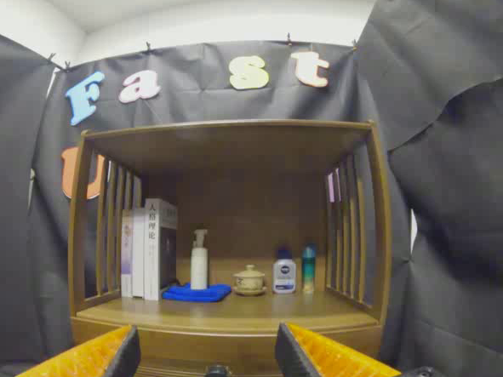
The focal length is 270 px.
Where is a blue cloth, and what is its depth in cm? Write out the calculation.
Pixel: (216, 291)
Opposite edges: (163, 293), (229, 293)
Apparent size = 229 - 163 = 66 px
Actual size: about 15.9 cm
Distance from the camera = focal length * actual size / apparent size = 270 * 15.9 / 66 = 65.0 cm
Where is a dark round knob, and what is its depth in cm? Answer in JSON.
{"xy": [216, 376], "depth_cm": 33.2}
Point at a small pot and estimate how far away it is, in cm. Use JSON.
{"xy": [247, 278], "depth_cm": 67.4}
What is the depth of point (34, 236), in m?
1.157
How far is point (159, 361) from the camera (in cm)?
39.2
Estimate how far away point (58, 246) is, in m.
1.197
